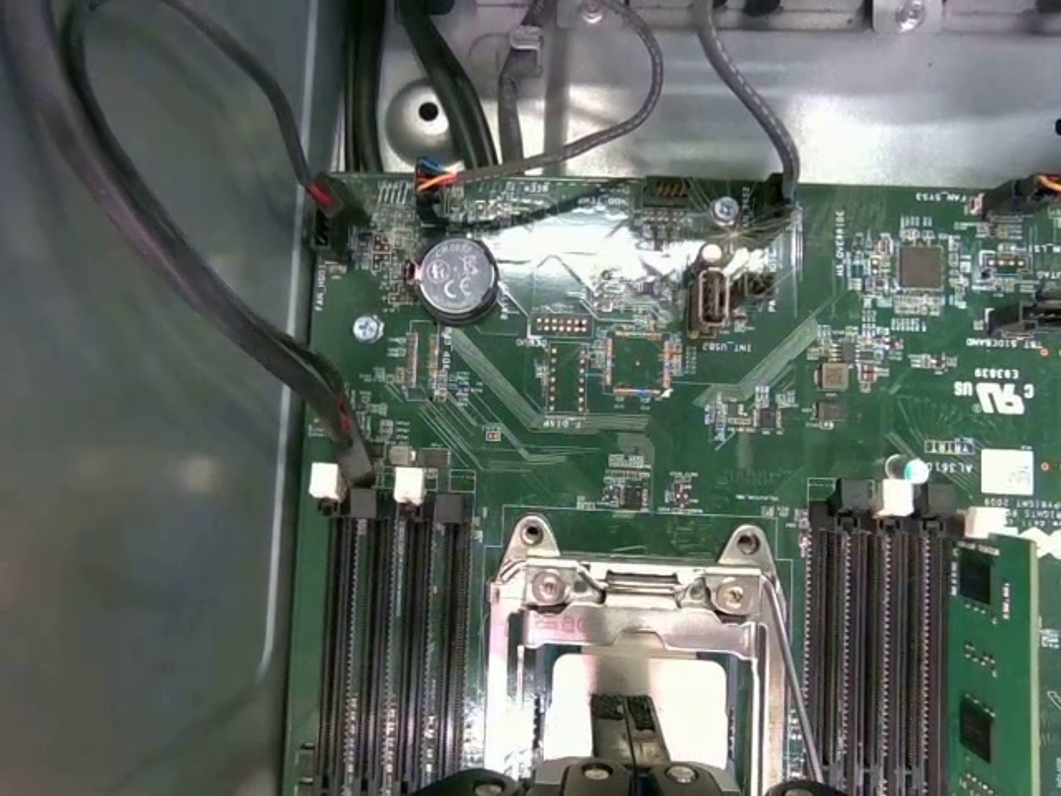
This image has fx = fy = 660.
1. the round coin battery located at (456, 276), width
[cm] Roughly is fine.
~2 cm
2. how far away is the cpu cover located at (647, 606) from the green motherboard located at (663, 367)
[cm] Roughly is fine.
~6 cm
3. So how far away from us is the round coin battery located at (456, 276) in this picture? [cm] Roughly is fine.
~17 cm
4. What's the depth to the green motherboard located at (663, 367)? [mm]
~173 mm
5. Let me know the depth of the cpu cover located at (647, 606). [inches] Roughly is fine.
~6 in
